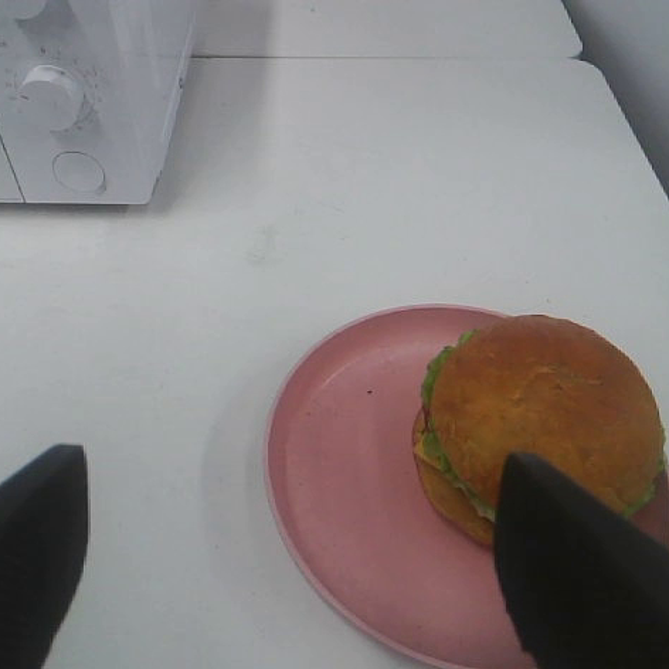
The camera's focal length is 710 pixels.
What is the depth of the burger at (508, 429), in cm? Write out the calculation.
Physical size ≈ 11.1 cm
Edges: (414, 450), (653, 399)
Size in the image = sqrt((653 - 414)^2 + (450 - 399)^2) = 244 px
Depth = focal length * physical size / size in the image = 710 * 11.1 / 244 = 32.3 cm
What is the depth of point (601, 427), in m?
0.295
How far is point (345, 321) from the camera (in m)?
0.462
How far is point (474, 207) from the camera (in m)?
0.538
